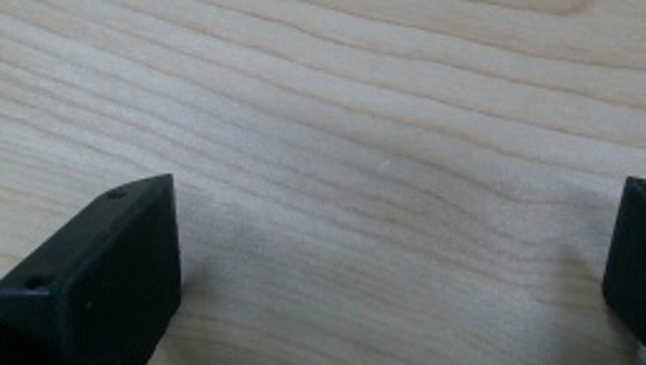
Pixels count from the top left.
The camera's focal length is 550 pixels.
Ranking the spot at pixel column 639, row 308 and the spot at pixel column 51, row 210 by depth, the farther comes out as the spot at pixel column 51, row 210.
Along the camera's viewing axis, the spot at pixel column 571, row 346 is 95 mm out.
Comparing the spot at pixel column 579, row 328 and the spot at pixel column 89, row 91, the smaller distance from the camera belongs to the spot at pixel column 579, row 328.
The direct distance between the spot at pixel column 282, row 101 and the spot at pixel column 639, row 308 works out to 79 mm.
The range from the camera to the spot at pixel column 282, row 101 is 122 mm.
From the lens, the spot at pixel column 383, row 81 is about 123 mm away.
